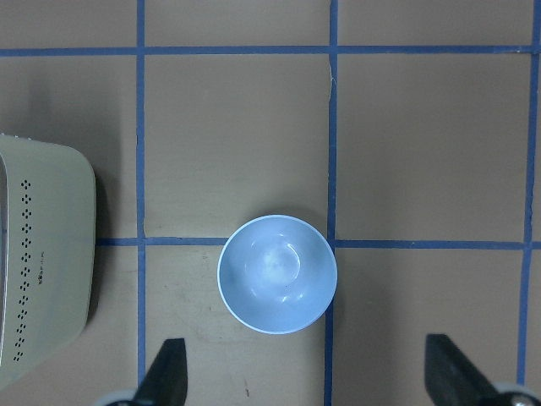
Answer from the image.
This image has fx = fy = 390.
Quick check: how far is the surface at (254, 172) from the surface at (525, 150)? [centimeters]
33.3 centimeters
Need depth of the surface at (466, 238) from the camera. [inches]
19.0 inches
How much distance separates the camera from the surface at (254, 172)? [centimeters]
49.3 centimeters
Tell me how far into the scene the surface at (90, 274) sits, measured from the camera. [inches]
19.2 inches
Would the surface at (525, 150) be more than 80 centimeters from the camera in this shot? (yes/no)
no
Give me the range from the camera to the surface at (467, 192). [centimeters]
48.1 centimeters
